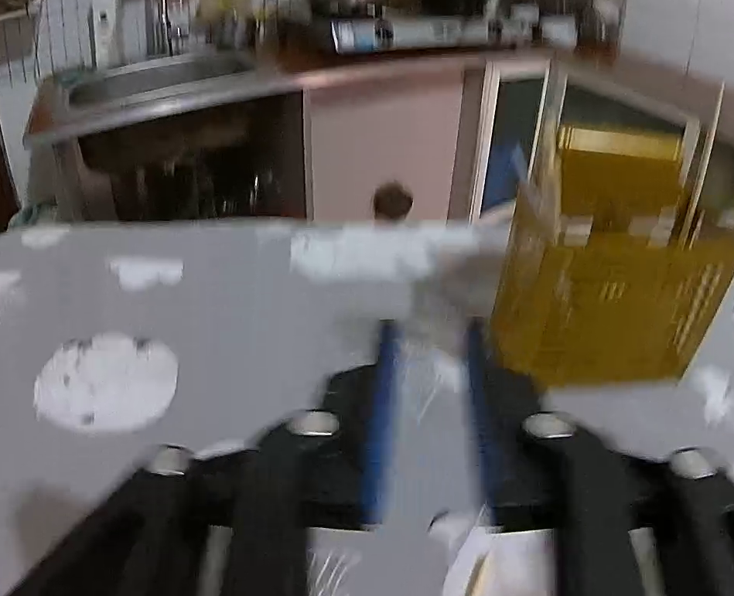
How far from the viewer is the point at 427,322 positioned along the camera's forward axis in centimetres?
37.5

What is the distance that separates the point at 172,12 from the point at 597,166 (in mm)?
1318

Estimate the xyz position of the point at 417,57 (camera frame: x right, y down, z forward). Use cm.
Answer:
(11.9, -61.0, 110.6)

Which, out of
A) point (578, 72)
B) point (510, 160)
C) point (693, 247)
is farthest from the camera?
point (510, 160)

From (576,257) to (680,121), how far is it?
1.22 metres

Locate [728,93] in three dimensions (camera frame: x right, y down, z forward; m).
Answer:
(1.235, -0.660, 1.182)

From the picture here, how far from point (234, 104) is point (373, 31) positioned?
15.27 inches

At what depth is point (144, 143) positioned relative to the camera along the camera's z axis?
0.91 metres

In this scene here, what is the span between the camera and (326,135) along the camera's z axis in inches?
43.24

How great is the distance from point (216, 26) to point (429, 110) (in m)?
0.69

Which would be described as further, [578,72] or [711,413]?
[578,72]

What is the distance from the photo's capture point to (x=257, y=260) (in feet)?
1.39

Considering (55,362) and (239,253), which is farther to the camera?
(239,253)

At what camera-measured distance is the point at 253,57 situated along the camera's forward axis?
3.518 ft

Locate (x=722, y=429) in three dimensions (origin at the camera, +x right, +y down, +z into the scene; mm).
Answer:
(256, 112, 276)

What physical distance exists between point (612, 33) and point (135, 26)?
5.873 ft

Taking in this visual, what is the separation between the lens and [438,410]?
0.31 metres

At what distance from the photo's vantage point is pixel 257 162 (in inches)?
51.93

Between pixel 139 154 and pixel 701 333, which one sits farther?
pixel 139 154

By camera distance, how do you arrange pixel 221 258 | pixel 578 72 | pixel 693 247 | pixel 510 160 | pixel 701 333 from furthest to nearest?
pixel 510 160 → pixel 578 72 → pixel 221 258 → pixel 701 333 → pixel 693 247

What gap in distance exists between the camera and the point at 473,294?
402mm

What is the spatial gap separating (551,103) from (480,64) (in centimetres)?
37.3

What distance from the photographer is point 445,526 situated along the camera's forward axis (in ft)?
0.82
